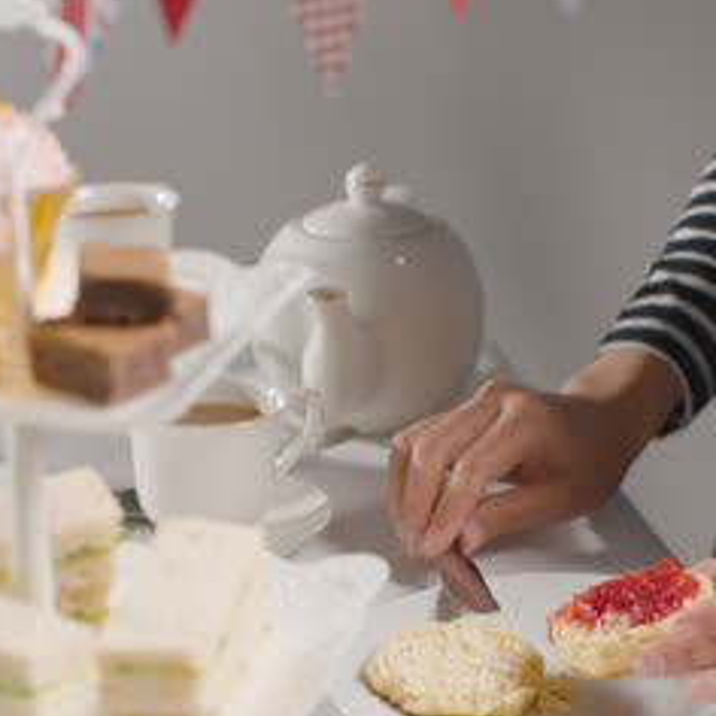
For this image, determine the depth of the white teapot. [metres] A rough figure will do. Answer in JSON.
Answer: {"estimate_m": 1.5}
between the teapot lid and the white teacup near (222, 453) which is further from camera
Answer in JSON.
Answer: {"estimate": "teapot lid"}
Can you tell how far the spot at (690, 298) is from the camera, in metres? A rough figure will do. Answer in JSON.
Answer: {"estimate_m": 1.6}
Distance from camera: which is greater, the spot at (659, 13) or the spot at (368, 356)? Answer in JSON.
Answer: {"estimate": "spot at (659, 13)"}
Checking: how far is the white teapot near (374, 310) from the white teacup near (222, 453), in metres? A rough figure will do. Answer in JSON.
Answer: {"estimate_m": 0.2}
what depth is the spot at (608, 7) at
[metres] A rough figure will do. Answer in JSON.
Answer: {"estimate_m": 2.1}
